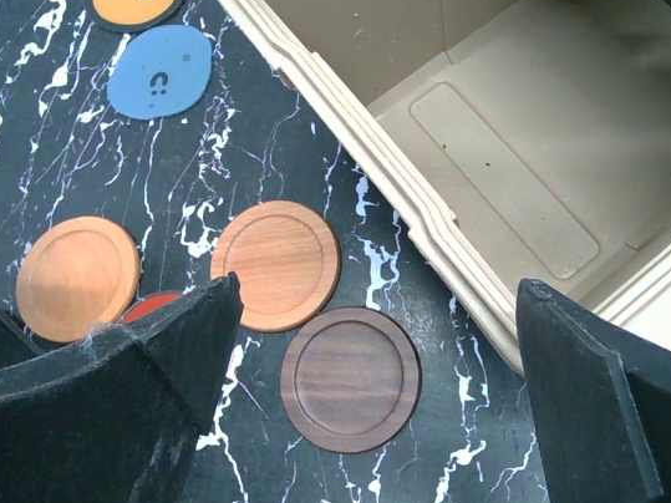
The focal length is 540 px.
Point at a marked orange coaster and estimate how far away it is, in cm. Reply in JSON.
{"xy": [278, 243], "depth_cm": 36.8}
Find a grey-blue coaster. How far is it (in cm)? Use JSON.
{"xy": [161, 79], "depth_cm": 42.5}
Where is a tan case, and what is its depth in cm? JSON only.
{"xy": [578, 156], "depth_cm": 36.8}
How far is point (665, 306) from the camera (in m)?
0.171
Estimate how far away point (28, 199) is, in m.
0.406
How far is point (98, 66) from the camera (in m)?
0.436
